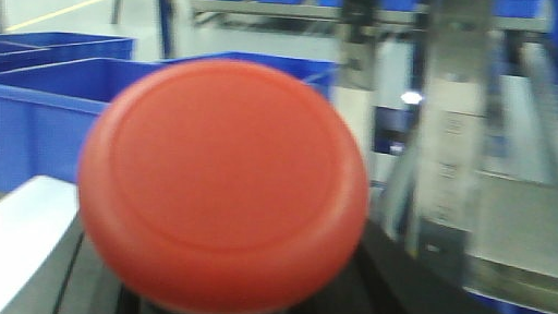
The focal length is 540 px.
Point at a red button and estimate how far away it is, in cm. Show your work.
Pixel: (223, 181)
Endpoints: (80, 188), (367, 188)
Span in pixels = 367 - 80 = 287 px
Physical span ≈ 4.0 cm
Depth = focal length × physical span / span in pixels = 540 × 4.0 / 287 = 7.5 cm
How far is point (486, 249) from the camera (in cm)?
43.7
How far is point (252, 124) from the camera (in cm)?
8.1
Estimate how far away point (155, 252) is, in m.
0.07
